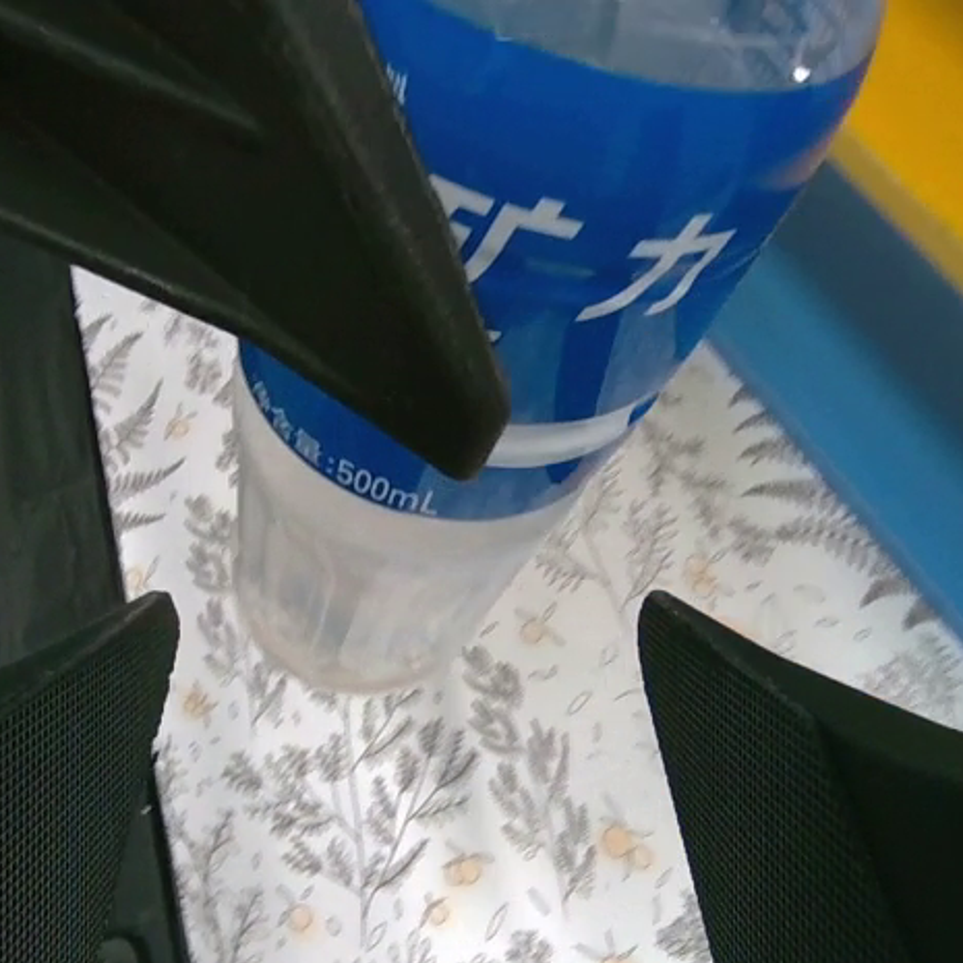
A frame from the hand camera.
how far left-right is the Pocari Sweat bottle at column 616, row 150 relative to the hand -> Seen from the wrist camera, the Pocari Sweat bottle at column 616, row 150 is offset from the fingertips by 20 millimeters to the right.
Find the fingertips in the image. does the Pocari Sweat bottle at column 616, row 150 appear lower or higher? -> The Pocari Sweat bottle at column 616, row 150 is higher in the image.
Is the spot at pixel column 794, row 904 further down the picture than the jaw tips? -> Yes.
